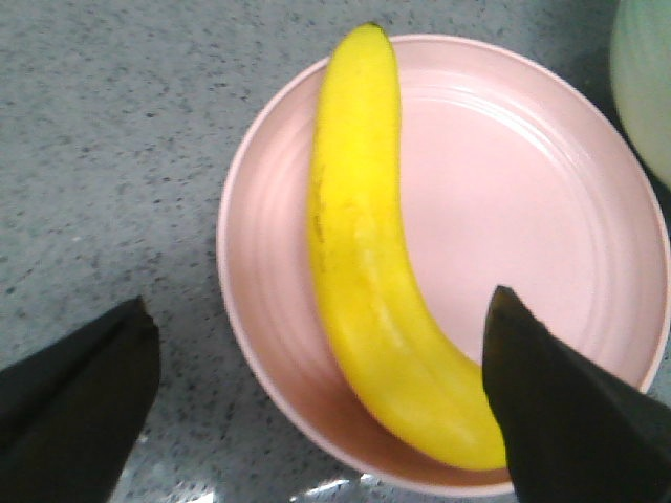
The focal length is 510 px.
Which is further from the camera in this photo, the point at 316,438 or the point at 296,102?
the point at 296,102

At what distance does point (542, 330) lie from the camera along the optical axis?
0.307 feet

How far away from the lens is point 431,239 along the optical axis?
238 millimetres

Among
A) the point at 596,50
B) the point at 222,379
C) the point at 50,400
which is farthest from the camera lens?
the point at 596,50

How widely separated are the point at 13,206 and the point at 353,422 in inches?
6.64

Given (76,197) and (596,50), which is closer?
(76,197)

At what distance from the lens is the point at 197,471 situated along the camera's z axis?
7.84 inches

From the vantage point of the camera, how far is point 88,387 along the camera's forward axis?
80 millimetres

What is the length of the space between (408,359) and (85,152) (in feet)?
0.552

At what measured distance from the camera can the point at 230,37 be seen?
263 mm

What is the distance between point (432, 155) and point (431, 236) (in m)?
0.041

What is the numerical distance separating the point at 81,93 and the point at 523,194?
0.215 meters

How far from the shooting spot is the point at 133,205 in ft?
0.748

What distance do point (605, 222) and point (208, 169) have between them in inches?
7.36

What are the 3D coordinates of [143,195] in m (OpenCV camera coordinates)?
(-0.086, -0.015, 0.230)

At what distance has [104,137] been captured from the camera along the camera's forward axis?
0.776 feet

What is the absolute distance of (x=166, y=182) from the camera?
0.233 m

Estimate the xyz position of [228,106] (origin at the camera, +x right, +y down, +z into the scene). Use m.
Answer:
(-0.053, -0.059, 0.250)

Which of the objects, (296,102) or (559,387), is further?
(296,102)

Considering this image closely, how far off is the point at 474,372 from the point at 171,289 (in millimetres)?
127

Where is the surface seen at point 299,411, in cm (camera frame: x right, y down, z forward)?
(-1.3, 6.6, 18.5)

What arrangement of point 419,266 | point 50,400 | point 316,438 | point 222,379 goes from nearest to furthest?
point 50,400 → point 316,438 → point 222,379 → point 419,266

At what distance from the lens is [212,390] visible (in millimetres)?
209
